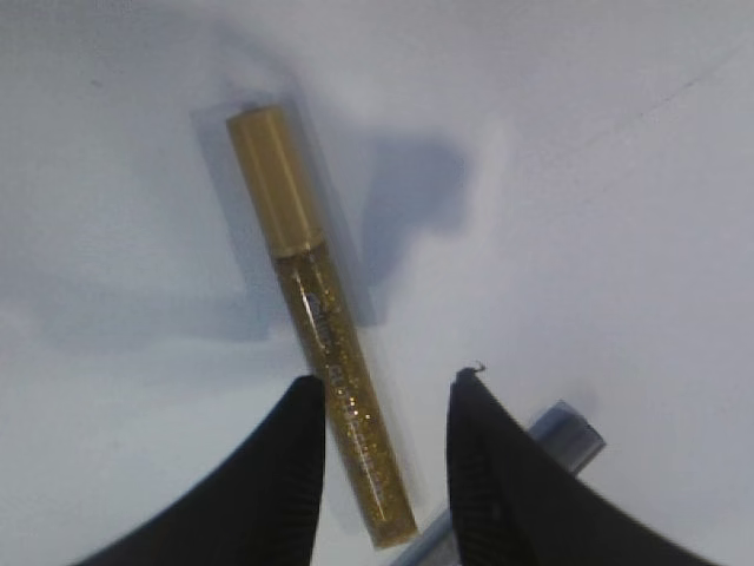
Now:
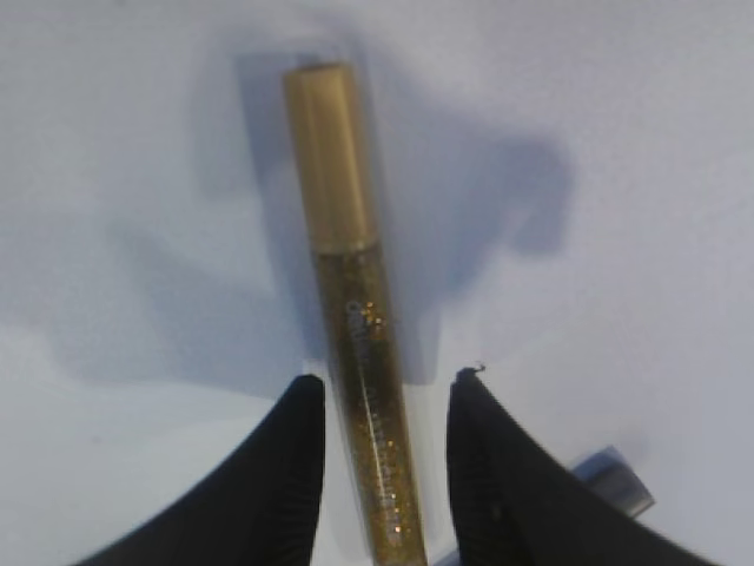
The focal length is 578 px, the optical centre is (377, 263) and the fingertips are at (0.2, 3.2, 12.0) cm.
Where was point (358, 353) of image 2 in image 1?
[320, 336]
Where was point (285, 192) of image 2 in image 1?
[243, 214]
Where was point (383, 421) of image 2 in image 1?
[351, 393]
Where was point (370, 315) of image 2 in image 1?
[325, 303]
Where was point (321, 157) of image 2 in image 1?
[264, 180]
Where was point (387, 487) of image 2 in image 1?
[365, 453]
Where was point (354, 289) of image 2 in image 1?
[308, 283]
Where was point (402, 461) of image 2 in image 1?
[375, 428]
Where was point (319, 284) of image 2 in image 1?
[280, 283]
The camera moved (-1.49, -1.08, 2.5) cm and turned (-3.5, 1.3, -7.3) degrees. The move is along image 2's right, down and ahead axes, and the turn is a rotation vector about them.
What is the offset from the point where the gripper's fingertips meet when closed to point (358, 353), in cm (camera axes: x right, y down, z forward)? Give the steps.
In image 1: (320, 336)
Lens distortion: small
Without the rotation = (320, 336) rotated by (3.5, -1.3, 7.3) degrees = (301, 292)
Disparity in y = 292 − 353 = -61 px
Pixels from centre = 292 − 263 = 29 px
Depth = (focal length × move down − pixels from centre × move ahead) / disparity = (578 × (-1.08) − 29 × 2.5) / (-61) = (-624.24 − 72.5) / (-61) = -696.74 / (-61) = 11.4 cm
Right of the camera = (x − centre x) × depth / focal length = (358 − 377) × 11.4 / 578 = -0.4 cm
Down from the camera = (y − centre y) × depth / focal length = (353 − 263) × 11.4 / 578 = 1.8 cm
From the fingertips = (right, down, depth) − fingertips = (-0.4, 1.8, 11.4) − (0.2, 3.2, 12.0) = (-0.6, -1.4, -0.6) cm
Would closing now pinch that exact spot? maybe
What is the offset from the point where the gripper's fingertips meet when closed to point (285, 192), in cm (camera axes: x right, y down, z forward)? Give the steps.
In image 1: (243, 214)
Lens distortion: small
Without the rotation = (243, 214) rotated by (3.5, -1.3, 7.3) degrees = (238, 160)
Disparity in x = 238 − 285 = -47 px
Pixels from centre = 238 − 377 = -139 px
Depth = (focal length × move right − pixels from centre × move ahead) / disparity = (578 × (-1.49) − (-139) × 2.5) / (-47) = (-861.22 − (-347.5)) / (-47) = -513.72 / (-47) = 10.9 cm
Right of the camera = (x − centre x) × depth / focal length = (285 − 377) × 10.9 / 578 = -1.7 cm
Down from the camera = (y − centre y) × depth / focal length = (192 − 263) × 10.9 / 578 = -1.3 cm
From the fingertips = (right, down, depth) − fingertips = (-1.7, -1.3, 10.9) − (0.2, 3.2, 12.0) = (-1.9, -4.5, -1.1) cm
Would closing now pinch that exact spot? no
